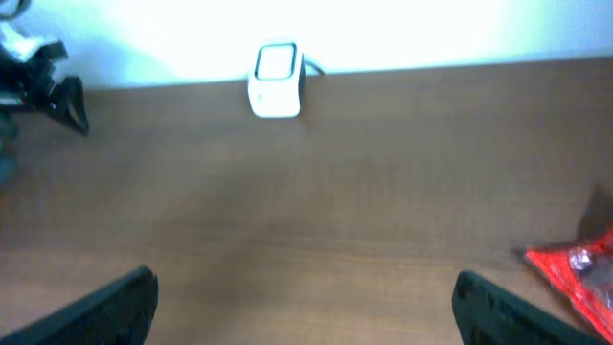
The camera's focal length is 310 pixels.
Which one is closer up, the surface at (380, 317) or the surface at (168, 161)? Answer in a sentence. I'd say the surface at (380, 317).
which is nearer, the surface at (88, 327) or the surface at (359, 136)
Answer in a sentence. The surface at (88, 327) is closest.
Given the surface at (109, 55) and the surface at (444, 211), return the one closer to the camera. Answer in a sentence. The surface at (444, 211) is closer.
Give me the depth of the surface at (329, 274). Tell me briefly. About 35.5 centimeters from the camera.
